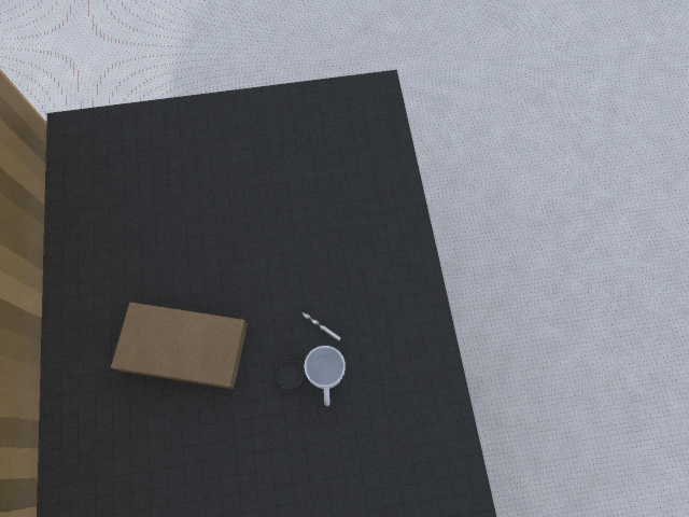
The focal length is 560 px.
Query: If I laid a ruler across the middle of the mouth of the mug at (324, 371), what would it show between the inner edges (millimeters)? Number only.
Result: 70
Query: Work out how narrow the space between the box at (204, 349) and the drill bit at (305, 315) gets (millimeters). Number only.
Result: 111
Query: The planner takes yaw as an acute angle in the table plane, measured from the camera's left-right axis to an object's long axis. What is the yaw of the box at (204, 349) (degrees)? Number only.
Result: 9
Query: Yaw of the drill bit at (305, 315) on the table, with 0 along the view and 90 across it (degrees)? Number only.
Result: 55
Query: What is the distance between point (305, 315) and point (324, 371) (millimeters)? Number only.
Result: 119
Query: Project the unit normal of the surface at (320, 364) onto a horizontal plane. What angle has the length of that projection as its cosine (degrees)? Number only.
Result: 89
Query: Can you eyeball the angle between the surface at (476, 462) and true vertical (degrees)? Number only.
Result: 90
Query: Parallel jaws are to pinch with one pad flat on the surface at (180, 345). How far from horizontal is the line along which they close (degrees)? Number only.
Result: 90
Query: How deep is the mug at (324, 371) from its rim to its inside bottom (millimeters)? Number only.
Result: 58
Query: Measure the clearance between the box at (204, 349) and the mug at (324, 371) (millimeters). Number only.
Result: 134
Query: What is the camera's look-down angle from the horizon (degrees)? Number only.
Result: 70
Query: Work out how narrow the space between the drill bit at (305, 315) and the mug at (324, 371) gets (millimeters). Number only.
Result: 28
